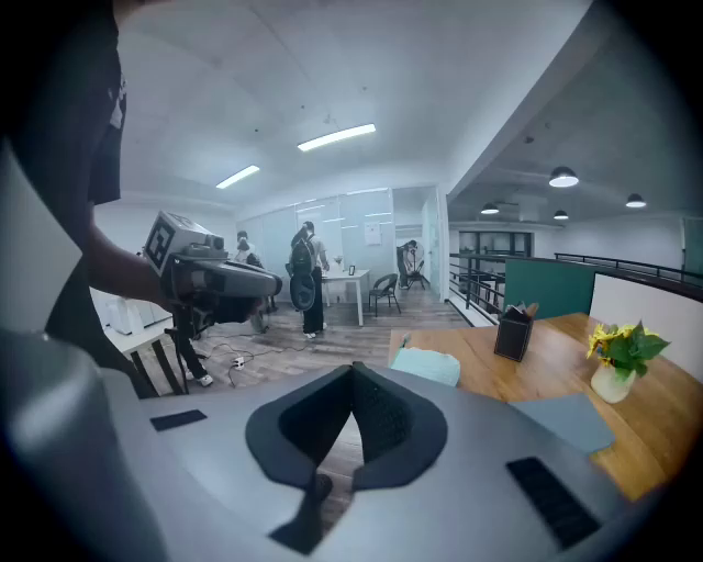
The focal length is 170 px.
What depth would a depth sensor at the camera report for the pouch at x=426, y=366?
0.35 metres
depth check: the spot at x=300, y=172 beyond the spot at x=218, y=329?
yes
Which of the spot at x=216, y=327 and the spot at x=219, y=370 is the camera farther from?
the spot at x=216, y=327
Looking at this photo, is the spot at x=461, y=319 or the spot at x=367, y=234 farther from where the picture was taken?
the spot at x=367, y=234
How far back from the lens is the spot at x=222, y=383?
1.19 metres
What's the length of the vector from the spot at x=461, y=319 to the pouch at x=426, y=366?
2.42 metres
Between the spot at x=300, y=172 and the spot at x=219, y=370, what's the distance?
3.89 metres
